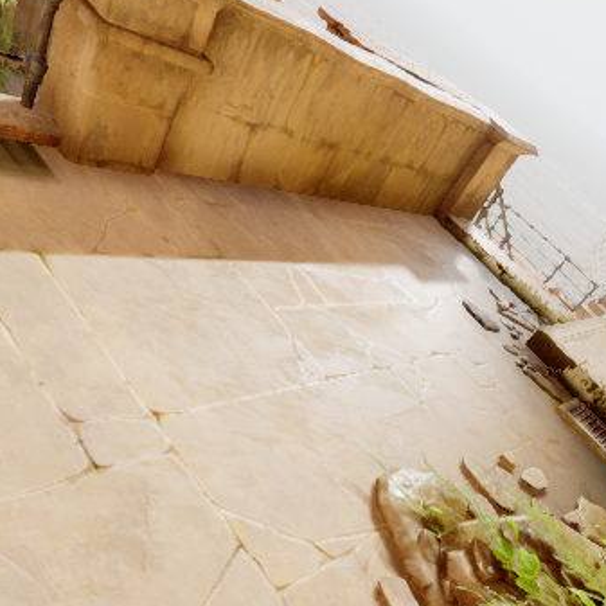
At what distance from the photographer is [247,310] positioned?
323 centimetres

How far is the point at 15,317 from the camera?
2.39 metres

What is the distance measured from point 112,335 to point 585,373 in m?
3.61

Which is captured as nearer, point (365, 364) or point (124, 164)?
point (365, 364)

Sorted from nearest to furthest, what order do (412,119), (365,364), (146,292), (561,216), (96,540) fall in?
(96,540) → (146,292) → (365,364) → (412,119) → (561,216)

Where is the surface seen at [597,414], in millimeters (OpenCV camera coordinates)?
(2453, 918, 4449)

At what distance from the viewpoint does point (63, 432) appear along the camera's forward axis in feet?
6.70

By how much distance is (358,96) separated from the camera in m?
4.73

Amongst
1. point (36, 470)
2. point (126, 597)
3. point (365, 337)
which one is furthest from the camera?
point (365, 337)

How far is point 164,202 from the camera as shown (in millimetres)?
3755

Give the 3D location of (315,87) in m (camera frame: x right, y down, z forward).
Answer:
(0.12, -1.47, 4.41)

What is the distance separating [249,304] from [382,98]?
2466mm

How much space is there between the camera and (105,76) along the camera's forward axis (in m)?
3.37

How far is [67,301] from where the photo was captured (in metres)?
2.61

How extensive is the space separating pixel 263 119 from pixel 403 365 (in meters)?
1.99

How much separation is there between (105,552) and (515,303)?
5008mm

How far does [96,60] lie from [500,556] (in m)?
3.09

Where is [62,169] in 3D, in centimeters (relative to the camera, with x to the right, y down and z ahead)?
(-127, -67, 347)

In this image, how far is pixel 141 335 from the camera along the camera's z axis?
2649 mm

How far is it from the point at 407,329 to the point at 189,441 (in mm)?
2161

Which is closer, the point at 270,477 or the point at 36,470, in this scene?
the point at 36,470

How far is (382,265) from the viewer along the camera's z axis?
4.75 m
